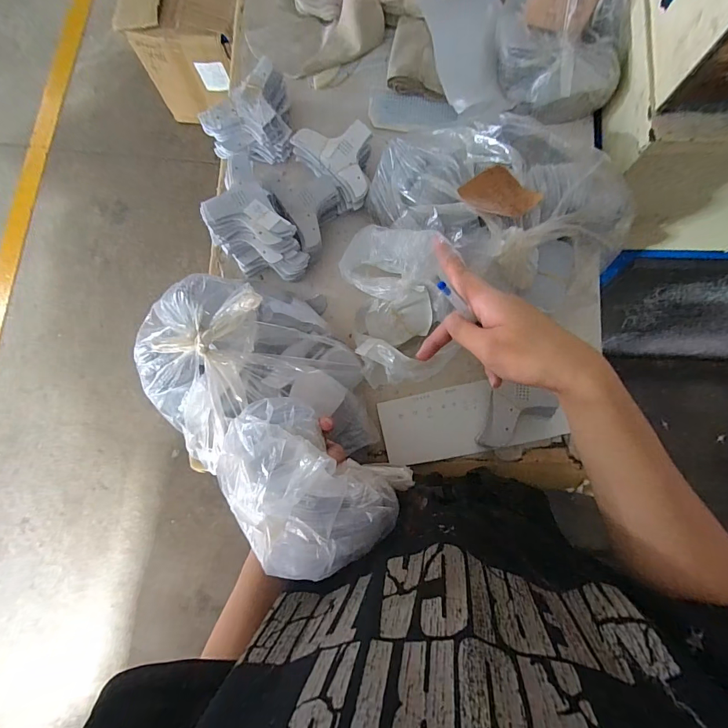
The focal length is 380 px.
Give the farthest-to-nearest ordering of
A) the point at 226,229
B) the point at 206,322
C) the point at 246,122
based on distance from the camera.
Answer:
the point at 246,122
the point at 226,229
the point at 206,322

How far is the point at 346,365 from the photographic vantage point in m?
0.505

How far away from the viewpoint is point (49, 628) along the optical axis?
151.0 centimetres

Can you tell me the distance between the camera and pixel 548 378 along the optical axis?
288mm

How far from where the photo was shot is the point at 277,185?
561 mm

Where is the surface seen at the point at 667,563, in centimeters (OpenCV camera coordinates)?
(22.5, 14.8, 28.2)

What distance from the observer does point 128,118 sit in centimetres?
165.7

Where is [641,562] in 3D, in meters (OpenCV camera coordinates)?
(0.217, 0.155, 0.296)

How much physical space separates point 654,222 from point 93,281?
187.5cm

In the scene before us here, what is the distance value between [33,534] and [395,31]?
2.056 metres

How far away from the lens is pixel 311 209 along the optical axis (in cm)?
55.7

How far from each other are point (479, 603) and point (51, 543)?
6.338 feet

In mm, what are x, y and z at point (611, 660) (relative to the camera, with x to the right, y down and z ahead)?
(147, 176, 226)

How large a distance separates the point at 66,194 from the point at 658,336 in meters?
2.296

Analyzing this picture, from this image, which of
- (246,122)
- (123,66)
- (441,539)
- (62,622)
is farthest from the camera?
(123,66)

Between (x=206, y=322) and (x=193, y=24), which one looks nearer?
(x=206, y=322)

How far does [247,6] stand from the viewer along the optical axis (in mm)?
686

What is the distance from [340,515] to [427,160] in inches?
17.72

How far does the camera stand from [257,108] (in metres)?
0.552

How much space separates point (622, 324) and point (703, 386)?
21.73 inches

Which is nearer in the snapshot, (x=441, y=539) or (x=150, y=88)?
(x=441, y=539)

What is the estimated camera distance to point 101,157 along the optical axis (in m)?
1.634
